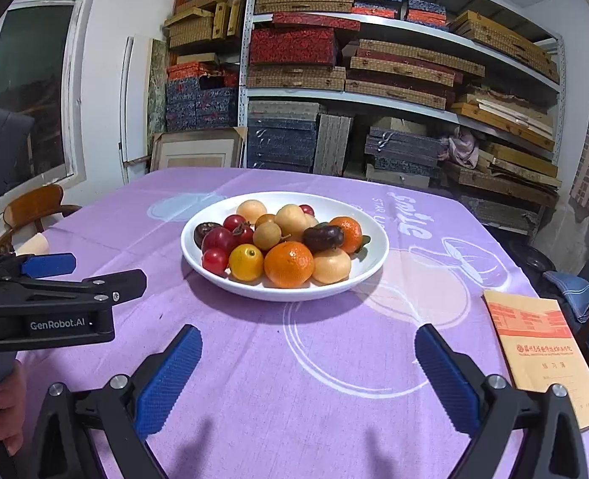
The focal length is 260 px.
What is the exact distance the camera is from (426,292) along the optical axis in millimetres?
276

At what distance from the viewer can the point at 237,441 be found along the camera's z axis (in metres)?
0.129

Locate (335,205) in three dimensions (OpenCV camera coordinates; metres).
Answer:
(0.065, -0.054, 0.409)

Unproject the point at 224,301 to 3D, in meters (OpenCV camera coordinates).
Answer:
(-0.071, 0.062, 0.251)

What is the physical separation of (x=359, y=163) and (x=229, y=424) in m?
1.479

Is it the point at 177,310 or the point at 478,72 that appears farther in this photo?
the point at 478,72

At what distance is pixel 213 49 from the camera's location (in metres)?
1.393

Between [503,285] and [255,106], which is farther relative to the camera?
[255,106]

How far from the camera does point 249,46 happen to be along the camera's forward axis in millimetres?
1100

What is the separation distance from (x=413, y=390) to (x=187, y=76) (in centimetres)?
186.2

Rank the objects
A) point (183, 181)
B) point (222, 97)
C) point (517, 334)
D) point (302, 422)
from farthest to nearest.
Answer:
point (222, 97)
point (183, 181)
point (517, 334)
point (302, 422)

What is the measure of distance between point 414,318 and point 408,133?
4.104 feet

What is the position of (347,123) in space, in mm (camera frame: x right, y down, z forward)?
(276, -621, 1268)

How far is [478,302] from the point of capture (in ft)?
0.843

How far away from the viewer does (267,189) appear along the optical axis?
22.82 inches

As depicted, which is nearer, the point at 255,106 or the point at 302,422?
the point at 302,422

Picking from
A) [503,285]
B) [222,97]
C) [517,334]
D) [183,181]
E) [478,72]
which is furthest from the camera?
[222,97]

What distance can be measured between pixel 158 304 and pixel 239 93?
4.576 ft

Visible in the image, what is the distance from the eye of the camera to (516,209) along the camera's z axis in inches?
41.25

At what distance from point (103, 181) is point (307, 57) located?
129.2 cm

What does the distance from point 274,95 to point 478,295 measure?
135.3cm

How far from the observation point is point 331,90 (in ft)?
3.827

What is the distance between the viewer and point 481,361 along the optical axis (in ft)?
0.590
